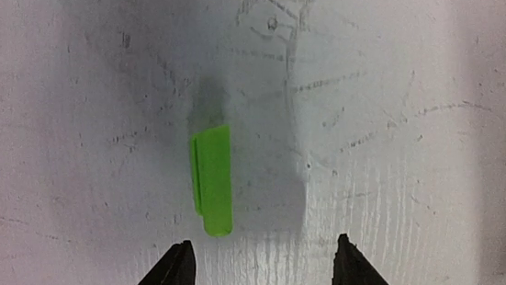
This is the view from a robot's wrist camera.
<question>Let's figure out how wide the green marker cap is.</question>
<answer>about 1.5 centimetres</answer>
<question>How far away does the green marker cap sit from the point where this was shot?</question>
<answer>about 11.1 centimetres</answer>
